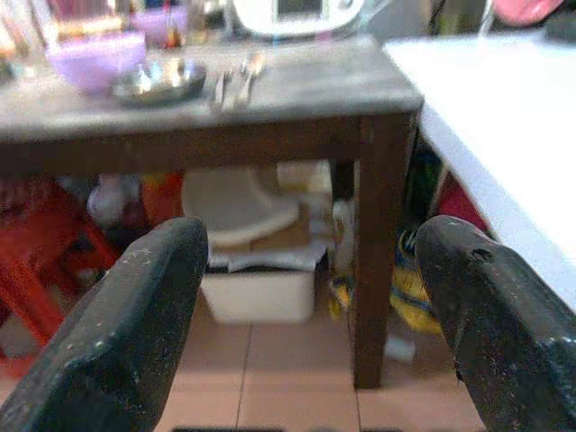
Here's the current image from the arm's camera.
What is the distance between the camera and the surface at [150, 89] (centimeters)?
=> Approximately 46.8 centimeters
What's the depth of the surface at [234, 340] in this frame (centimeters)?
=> Approximately 100.3 centimeters
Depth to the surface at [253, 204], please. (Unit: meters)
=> Approximately 0.958 meters
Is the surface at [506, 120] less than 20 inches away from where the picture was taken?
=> Yes
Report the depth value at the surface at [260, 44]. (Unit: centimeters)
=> Approximately 73.3 centimeters
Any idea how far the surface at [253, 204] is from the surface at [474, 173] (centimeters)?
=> Approximately 70.7 centimeters
